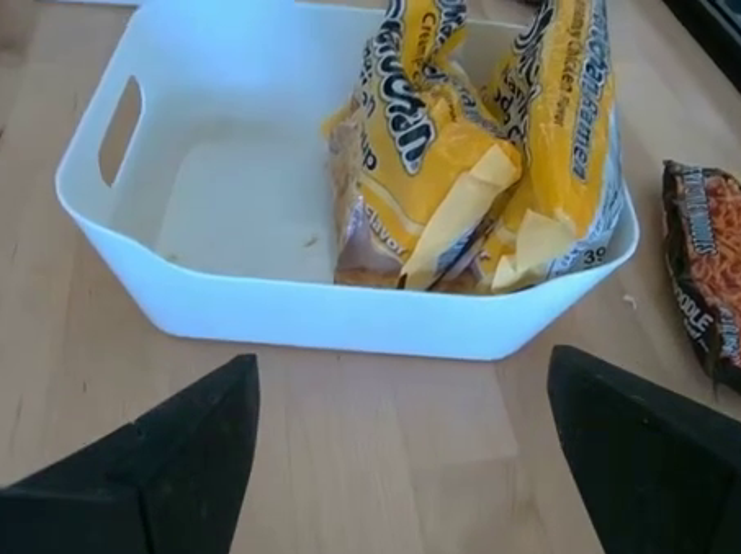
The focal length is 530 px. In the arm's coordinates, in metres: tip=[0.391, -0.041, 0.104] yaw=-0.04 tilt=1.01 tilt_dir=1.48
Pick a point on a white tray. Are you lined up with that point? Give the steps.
White tray: at (242, 64)
Where the gripper would land, going straight down: (352, 518)
Gap right in the image ≈ -0.058 m
Gap up in the image ≈ 0.195 m
Image right, in the arm's axes = (cos(yaw), sin(yaw)) = (cos(-0.04), sin(-0.04)) = (0.999, -0.040)
Image up, in the arm's axes = (-sin(yaw), cos(yaw)) = (0.040, 0.999)
Move = gap right × image right + gap up × image up = -0.058 × (0.999, -0.040) + 0.195 × (0.040, 0.999) = (-0.050, 0.197) m
New position = tip + move = (0.391, -0.041) + (-0.050, 0.197) = (0.341, 0.156) m
Length of the move = √((-0.050)² + 0.197²) = 0.203 m
Lined up (within 0.02 m)? 0.203 ≥ 0.02, so no
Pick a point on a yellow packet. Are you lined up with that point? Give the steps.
Yellow packet: at (424, 160)
Where the gripper would land, going straight down: (352, 518)
Gap right in the image ≈ 0.015 m
Gap up in the image ≈ 0.081 m
Image right, in the arm's axes = (cos(yaw), sin(yaw)) = (cos(-0.04), sin(-0.04)) = (0.999, -0.040)
Image up, in the arm's axes = (-sin(yaw), cos(yaw)) = (0.040, 0.999)
Move = gap right × image right + gap up × image up = 0.015 × (0.999, -0.040) + 0.081 × (0.040, 0.999) = (0.018, 0.080) m
New position = tip + move = (0.391, -0.041) + (0.018, 0.080) = (0.409, 0.039) m
Length of the move = √(0.018² + 0.080²) = 0.082 m
Lined up (within 0.02 m)? 0.082 ≥ 0.02, so no
